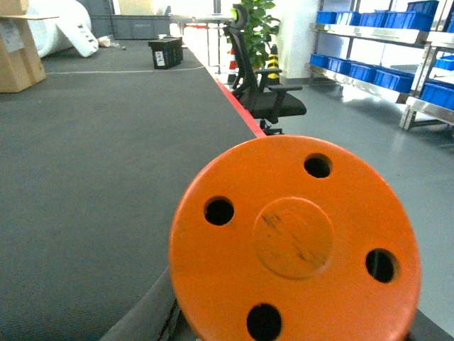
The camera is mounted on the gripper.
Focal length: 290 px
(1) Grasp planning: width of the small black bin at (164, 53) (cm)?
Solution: Around 13.8 centimetres across.
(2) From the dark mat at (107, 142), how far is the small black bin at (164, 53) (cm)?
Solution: Estimated: 93.5 centimetres.
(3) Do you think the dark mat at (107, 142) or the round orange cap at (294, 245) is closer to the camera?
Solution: The round orange cap sits closer.
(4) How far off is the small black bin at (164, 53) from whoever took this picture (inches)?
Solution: That's 57.2 inches.
